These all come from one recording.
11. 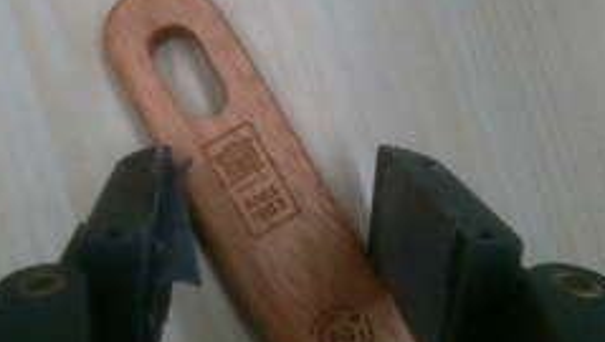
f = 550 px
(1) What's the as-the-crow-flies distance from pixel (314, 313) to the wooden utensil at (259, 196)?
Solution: 2.4 cm
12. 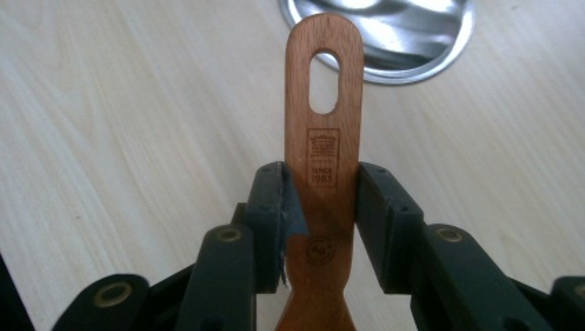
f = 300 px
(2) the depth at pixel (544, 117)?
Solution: 21.6 cm
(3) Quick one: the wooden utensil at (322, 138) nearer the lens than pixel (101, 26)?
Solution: Yes
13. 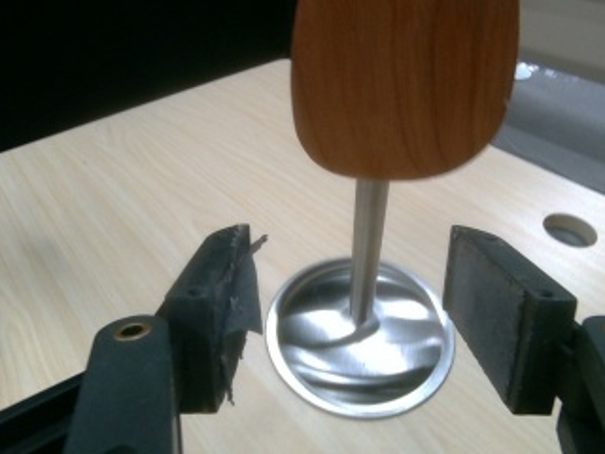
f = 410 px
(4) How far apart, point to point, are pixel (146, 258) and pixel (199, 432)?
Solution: 17.6 cm
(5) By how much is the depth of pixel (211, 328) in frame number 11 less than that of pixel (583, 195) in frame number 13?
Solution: 33.9 cm
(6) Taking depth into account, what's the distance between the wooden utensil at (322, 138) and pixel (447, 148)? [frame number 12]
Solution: 14.4 cm
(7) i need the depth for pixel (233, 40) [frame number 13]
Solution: 97.3 cm
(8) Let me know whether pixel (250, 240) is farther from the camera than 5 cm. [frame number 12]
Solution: Yes
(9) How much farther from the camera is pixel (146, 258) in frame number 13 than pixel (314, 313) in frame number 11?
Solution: 28.2 cm
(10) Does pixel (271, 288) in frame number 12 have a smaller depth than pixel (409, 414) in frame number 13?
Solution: Yes
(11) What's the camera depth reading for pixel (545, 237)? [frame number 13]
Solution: 40.0 cm
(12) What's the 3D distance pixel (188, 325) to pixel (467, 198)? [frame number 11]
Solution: 6.0 cm
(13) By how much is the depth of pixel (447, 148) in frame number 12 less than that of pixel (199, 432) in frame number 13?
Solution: 7.2 cm
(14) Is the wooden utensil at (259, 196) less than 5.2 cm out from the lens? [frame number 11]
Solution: No
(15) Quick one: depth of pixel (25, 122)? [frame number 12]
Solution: 16.8 cm
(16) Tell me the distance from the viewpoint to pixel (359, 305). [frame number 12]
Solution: 17.2 cm
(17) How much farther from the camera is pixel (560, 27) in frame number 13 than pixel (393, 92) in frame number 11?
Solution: 115.1 cm
